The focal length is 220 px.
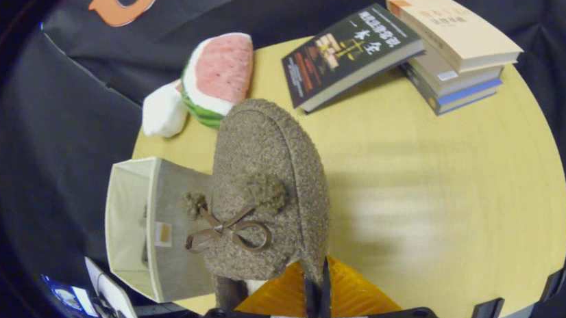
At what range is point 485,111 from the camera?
26.7 cm

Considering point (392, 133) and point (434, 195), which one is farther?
point (392, 133)

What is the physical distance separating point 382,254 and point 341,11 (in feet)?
2.329

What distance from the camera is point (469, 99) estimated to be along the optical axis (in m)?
0.274

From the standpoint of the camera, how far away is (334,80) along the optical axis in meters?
0.344

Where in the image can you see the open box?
(137, 220)

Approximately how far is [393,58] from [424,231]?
315mm

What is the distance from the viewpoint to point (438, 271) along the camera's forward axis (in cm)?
21.6

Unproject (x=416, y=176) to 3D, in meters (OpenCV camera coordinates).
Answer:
(0.201, 0.030, 0.290)

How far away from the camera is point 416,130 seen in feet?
1.043

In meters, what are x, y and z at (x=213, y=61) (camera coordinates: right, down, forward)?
(-0.166, -0.247, 0.432)

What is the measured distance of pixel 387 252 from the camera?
0.861 feet

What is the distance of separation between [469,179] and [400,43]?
10.81 inches

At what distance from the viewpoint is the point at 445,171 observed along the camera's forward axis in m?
0.272

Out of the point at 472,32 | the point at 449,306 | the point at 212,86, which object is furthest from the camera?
the point at 212,86

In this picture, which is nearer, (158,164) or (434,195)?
(434,195)

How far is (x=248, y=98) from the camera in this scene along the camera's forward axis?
1.667 feet

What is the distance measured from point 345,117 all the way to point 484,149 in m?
0.263
